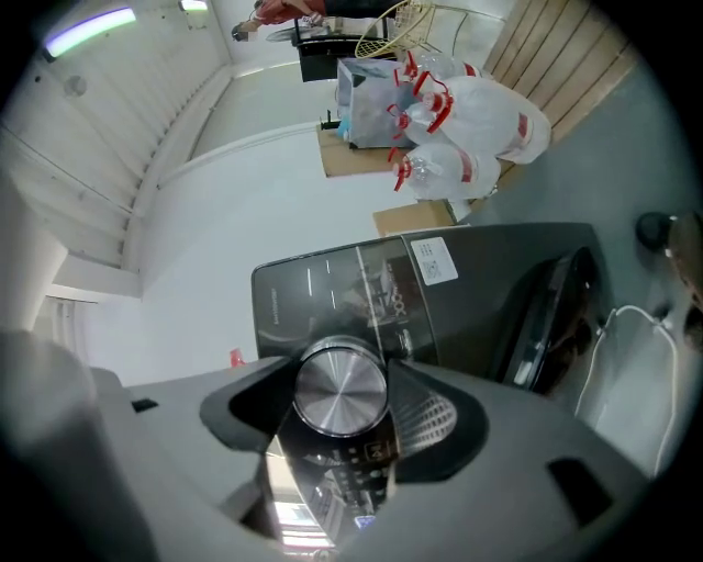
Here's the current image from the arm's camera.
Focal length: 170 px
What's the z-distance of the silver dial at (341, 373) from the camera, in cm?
8.7
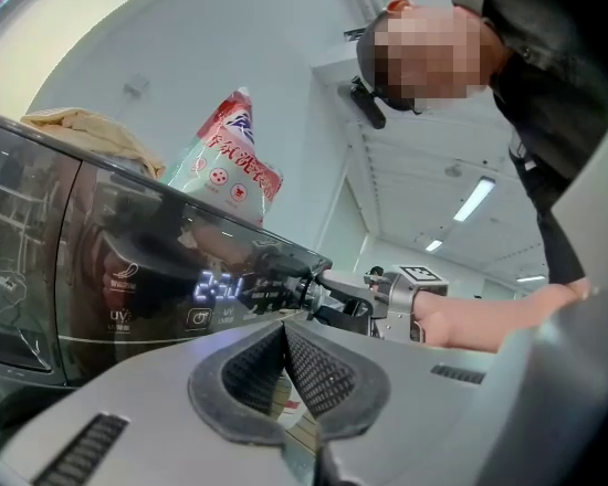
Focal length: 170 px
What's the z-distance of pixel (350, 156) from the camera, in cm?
217.6
